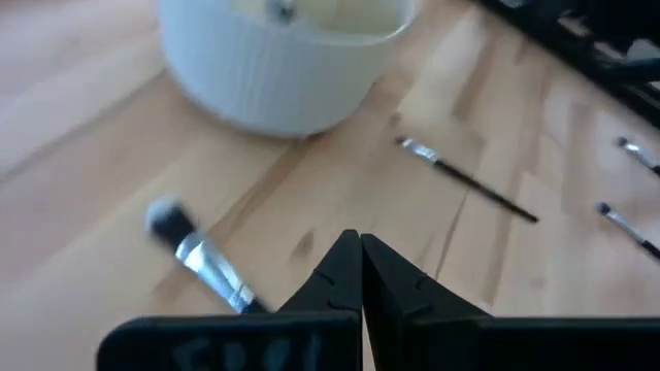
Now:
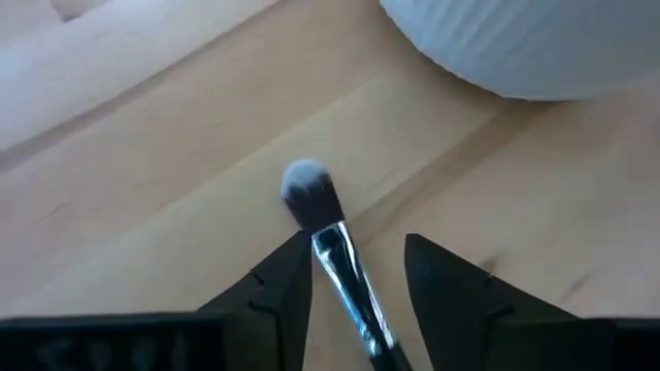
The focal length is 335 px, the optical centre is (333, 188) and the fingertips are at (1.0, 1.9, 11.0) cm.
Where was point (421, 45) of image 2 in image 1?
[220, 115]
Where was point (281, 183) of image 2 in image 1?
[146, 220]
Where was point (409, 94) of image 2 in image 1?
[224, 148]
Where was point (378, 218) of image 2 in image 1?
[227, 227]
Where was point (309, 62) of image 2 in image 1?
[147, 140]
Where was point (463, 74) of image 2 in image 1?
[252, 127]
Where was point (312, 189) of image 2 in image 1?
[168, 218]
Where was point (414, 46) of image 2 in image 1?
[217, 119]
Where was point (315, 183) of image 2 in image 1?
[169, 214]
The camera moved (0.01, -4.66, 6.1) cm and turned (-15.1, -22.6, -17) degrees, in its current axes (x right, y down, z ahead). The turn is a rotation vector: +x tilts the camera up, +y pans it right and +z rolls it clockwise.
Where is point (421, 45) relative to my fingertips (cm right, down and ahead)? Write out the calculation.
Match in image 1: (220, 115)
Lens distortion: small
Corrected for the turn = (220, 115) rotated by (15.1, 22.6, 17) degrees = (392, 7)
Shift in y = 7 − 45 = -38 px
Pixels from centre = 7 − 188 = -181 px
Depth = (focal length × move down − pixels from centre × move ahead) ÷ shift = (335 × (-4.66) − (-181) × 6.1) ÷ (-38) = (-1561.1 − (-1104.1)) ÷ (-38) = -457 ÷ (-38) = 12.0 cm
Right of the camera = (x − centre x) × depth ÷ focal length = (421 − 333) × 12.0 ÷ 335 = 3.2 cm
Down from the camera = (y − centre y) × depth ÷ focal length = (45 − 188) × 12.0 ÷ 335 = -5.1 cm
From the fingertips = (right, down, depth) − fingertips = (3.2, -5.1, 12.0) − (1.0, 1.9, 11.0) = (2.2, -7.0, 1.0) cm
Between the fingers? no
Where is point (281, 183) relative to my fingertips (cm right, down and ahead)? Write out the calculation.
Match in image 1: (146, 220)
Lens distortion: small
Corrected for the turn = (146, 220) rotated by (15.1, 22.6, 17) degrees = (302, 100)
Shift in y = 100 − 183 = -83 px
Pixels from centre = 100 − 188 = -88 px
Depth = (focal length × move down − pixels from centre × move ahead) ÷ shift = (335 × (-4.66) − (-88) × 6.1) ÷ (-83) = (-1561.1 − (-536.8)) ÷ (-83) = -1024.3 ÷ (-83) = 12.3 cm
Right of the camera = (x − centre x) × depth ÷ focal length = (281 − 333) × 12.3 ÷ 335 = -1.9 cm
Down from the camera = (y − centre y) × depth ÷ focal length = (183 − 188) × 12.3 ÷ 335 = -0.2 cm
From the fingertips = (right, down, depth) − fingertips = (-1.9, -0.2, 12.3) − (1.0, 1.9, 11.0) = (-2.9, -2.1, 1.3) cm
Between the fingers? no
